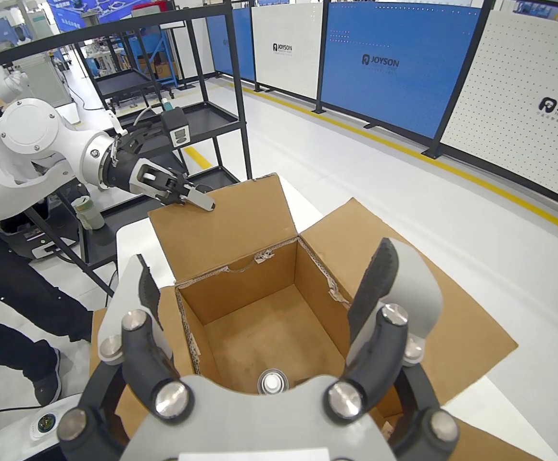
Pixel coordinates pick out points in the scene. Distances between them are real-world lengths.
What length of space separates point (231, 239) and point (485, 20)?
2.186 metres

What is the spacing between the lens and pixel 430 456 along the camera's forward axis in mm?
65

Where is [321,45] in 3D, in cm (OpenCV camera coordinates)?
(42.8, -185.4, 231.4)

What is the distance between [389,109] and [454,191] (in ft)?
3.220

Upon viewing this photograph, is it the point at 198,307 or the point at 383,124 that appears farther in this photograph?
the point at 383,124

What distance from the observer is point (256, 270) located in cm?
45.5

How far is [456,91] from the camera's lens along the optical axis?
5.626 ft

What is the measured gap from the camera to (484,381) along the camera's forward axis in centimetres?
39.3

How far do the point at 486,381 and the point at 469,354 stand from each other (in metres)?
0.212

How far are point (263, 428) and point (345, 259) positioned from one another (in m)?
0.346

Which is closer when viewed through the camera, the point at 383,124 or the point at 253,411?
the point at 253,411

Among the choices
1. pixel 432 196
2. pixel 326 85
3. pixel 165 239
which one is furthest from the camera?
pixel 326 85

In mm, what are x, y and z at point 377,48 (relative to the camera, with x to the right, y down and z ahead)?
(842, -1541, 1955)

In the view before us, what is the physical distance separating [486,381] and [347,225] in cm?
36.0

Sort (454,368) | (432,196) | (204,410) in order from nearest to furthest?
1. (204,410)
2. (454,368)
3. (432,196)

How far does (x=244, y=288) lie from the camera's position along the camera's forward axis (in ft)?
1.550

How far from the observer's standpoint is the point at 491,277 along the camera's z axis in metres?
1.236

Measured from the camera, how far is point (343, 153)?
2120 mm

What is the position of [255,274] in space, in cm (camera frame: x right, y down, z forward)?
(-4.8, 9.2, 46.0)

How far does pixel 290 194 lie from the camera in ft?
2.614

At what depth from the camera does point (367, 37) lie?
1.961m

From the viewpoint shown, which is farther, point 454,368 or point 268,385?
point 268,385

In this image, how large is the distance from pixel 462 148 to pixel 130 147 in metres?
2.372
